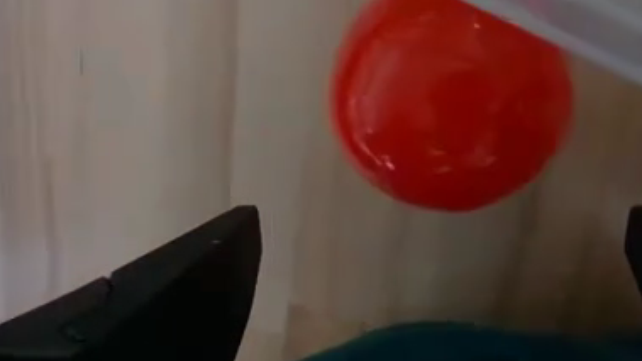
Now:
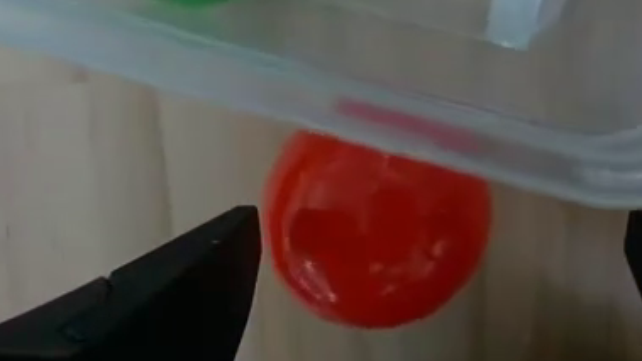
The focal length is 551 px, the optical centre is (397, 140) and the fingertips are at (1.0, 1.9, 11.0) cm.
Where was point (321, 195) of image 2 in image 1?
[392, 65]
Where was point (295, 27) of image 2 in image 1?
out of view
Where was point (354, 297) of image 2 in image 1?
[410, 171]
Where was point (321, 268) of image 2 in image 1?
[381, 137]
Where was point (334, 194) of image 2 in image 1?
[406, 67]
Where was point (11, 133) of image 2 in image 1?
out of view
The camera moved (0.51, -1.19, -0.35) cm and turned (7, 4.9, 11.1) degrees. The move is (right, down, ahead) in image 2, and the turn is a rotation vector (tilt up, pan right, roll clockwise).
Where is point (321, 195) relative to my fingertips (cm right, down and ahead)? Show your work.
Same point in image 1: (392, 65)
Lens distortion: small
Corrected for the turn = (392, 65) rotated by (-7, -4.9, -11.1) degrees = (337, 139)
Disparity in y = 139 - 195 = -56 px
Pixels from centre = 139 - 140 = -1 px
Depth = (focal length * move down - pixels from centre * move ahead) / disparity = (551 * (-1.19) - (-1) * (-0.35)) / (-56) = (-655.69 - 0.35) / (-56) = -656.04 / (-56) = 11.7 cm
Right of the camera = (x - centre x) * depth / focal length = (321 - 397) * 11.7 / 551 = -1.6 cm
Down from the camera = (y - centre y) * depth / focal length = (195 - 140) * 11.7 / 551 = 1.2 cm
From the fingertips = (right, down, depth) - fingertips = (-1.6, 1.2, 11.7) - (1.0, 1.9, 11.0) = (-2.6, -0.7, 0.7) cm
Between the fingers? maybe
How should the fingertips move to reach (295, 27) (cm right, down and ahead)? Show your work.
Same point in image 1: out of view, so can't triangulate
Depth ~ 14.9 cm
Right of the camera = (x - centre x) * depth / focal length = (295 - 397) * 14.9 / 551 = -2.8 cm
Down from the camera = (y - centre y) * depth / focal length = (27 - 140) * 14.9 / 551 = -3.1 cm
From the fingertips = (right, down, depth) - fingertips = (-2.8, -3.1, 14.9) - (1.0, 1.9, 11.0) = (-3.8, -5.0, 3.9) cm
Between the fingers? no
